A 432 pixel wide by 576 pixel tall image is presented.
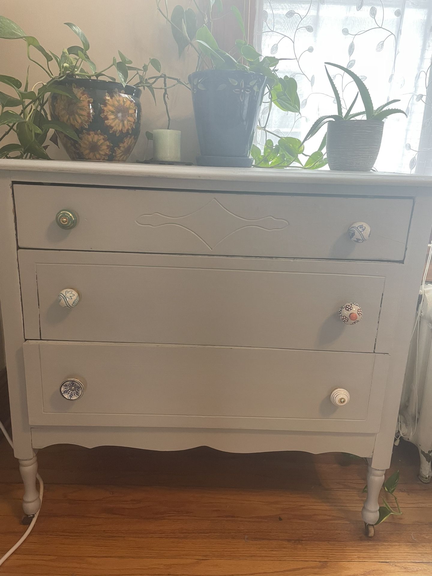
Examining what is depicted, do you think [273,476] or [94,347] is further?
[273,476]

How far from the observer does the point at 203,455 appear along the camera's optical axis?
1.15 meters

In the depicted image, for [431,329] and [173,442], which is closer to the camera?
[173,442]

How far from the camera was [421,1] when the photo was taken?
99 centimetres

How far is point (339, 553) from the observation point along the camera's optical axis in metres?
0.86

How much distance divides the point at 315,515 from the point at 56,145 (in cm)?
116

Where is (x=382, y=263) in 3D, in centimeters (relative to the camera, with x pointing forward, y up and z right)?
(75, 5, 32)

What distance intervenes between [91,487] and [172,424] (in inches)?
14.8

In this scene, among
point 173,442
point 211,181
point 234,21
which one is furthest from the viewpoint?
point 234,21

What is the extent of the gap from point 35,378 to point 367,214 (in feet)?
2.38

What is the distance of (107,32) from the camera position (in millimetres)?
1010

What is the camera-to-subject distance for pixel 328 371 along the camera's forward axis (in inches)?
31.3

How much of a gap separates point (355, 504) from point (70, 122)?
1.14m

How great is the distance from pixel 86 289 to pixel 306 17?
0.89 meters

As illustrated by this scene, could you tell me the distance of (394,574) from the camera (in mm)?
818

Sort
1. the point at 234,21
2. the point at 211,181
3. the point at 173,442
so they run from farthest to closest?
the point at 234,21
the point at 173,442
the point at 211,181

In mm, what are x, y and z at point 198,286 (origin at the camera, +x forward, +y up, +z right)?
(745, 3, -34)

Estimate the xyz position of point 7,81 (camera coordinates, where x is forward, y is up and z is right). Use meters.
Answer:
(0.79, 0.42, -0.42)

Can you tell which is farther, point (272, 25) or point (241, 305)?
point (272, 25)

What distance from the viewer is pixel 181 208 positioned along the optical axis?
71 cm

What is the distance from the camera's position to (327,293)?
0.76m

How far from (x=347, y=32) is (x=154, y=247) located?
79 centimetres

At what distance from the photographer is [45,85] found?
780mm
